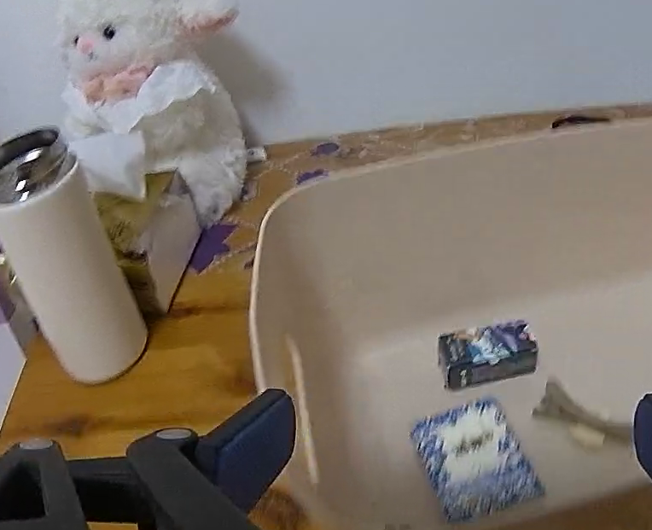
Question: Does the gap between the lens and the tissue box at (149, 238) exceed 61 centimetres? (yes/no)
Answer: No

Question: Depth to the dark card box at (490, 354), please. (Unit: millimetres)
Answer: Around 327 millimetres

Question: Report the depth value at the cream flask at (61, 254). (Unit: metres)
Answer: Around 0.344 metres

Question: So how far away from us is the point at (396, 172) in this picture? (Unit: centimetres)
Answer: Around 31.6 centimetres

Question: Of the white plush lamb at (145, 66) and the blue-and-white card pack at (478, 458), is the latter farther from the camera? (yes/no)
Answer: No

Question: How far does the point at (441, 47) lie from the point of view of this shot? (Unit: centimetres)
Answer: Around 57.1 centimetres

